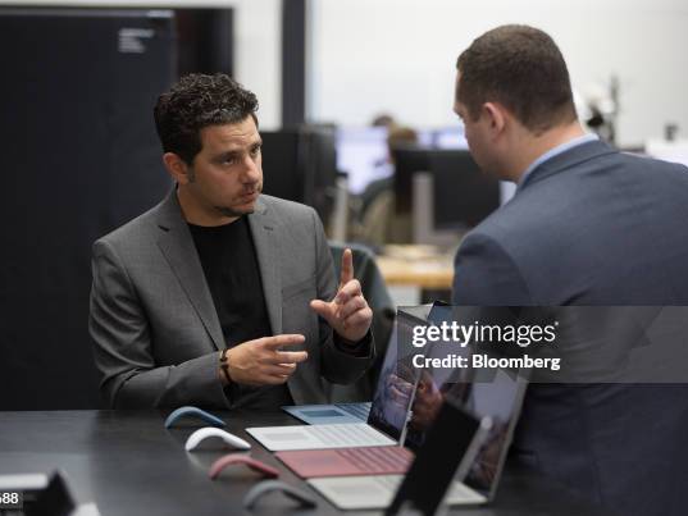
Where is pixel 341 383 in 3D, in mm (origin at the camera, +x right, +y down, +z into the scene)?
(-6, 276, 2633)

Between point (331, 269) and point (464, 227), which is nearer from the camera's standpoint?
point (331, 269)

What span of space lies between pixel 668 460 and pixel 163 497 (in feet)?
2.87

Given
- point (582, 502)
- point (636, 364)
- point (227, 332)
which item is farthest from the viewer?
point (227, 332)

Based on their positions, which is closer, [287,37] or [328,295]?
[328,295]

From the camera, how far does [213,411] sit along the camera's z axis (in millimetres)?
2227

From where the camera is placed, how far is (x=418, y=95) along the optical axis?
9.99 m

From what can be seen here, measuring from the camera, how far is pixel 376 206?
7148 mm

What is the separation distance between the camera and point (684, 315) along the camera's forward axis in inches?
81.2

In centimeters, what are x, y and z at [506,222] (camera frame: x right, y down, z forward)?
(28, -6, 204)

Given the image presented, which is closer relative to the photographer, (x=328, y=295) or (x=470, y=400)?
(x=470, y=400)

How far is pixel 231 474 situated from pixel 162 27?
199cm

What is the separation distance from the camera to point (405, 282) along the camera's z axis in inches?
231

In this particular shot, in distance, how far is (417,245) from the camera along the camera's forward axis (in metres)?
6.96

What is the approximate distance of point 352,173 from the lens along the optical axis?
7849 millimetres

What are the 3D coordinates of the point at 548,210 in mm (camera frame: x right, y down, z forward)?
(350, -81, 2048)

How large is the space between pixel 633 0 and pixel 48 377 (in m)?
7.97

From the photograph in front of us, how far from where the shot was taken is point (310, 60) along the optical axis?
31.0ft

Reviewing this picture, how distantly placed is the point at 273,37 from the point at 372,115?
1.49 meters

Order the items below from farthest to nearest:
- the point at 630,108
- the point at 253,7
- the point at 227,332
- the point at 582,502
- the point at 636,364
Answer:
1. the point at 630,108
2. the point at 253,7
3. the point at 227,332
4. the point at 636,364
5. the point at 582,502

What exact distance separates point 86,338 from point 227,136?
1.13 meters

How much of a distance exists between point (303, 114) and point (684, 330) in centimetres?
701

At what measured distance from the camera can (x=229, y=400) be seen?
246 cm
